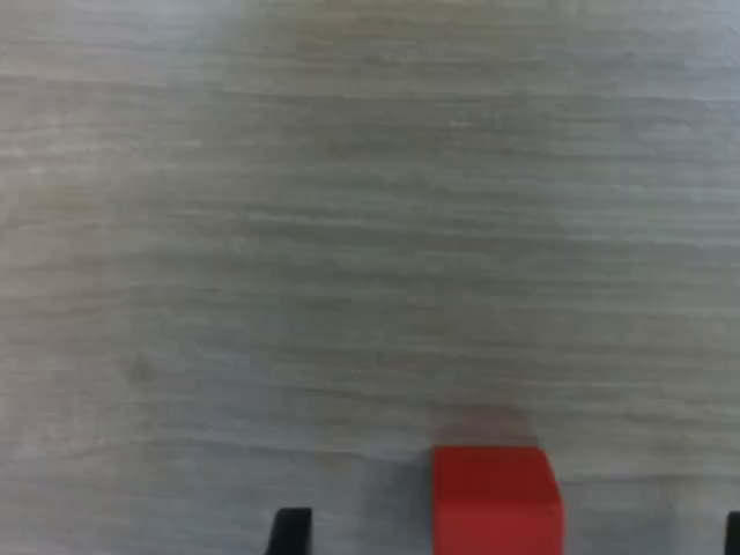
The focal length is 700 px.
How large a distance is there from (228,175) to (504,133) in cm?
6.1

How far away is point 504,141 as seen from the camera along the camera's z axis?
0.151 meters

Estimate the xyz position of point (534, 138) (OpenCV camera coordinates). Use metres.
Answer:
(0.035, -0.030, 0.150)

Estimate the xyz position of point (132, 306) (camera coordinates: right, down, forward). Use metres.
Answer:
(-0.055, 0.006, 0.165)

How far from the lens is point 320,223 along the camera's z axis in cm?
15.7

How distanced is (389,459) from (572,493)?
44mm

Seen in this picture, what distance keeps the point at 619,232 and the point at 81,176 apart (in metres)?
0.119

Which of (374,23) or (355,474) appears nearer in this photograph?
(374,23)

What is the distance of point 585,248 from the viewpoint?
154 millimetres

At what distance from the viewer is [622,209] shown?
0.152m

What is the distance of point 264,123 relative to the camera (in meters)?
0.153

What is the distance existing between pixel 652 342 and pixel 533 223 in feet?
0.124

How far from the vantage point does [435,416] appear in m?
0.165

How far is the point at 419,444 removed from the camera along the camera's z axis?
16.7 centimetres

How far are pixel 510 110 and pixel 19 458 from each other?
143 mm

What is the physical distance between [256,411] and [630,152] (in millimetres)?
102

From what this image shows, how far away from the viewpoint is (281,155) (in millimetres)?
155

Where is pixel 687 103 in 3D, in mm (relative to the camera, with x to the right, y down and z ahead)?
(65, -36, 146)

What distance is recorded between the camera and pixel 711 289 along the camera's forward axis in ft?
0.505
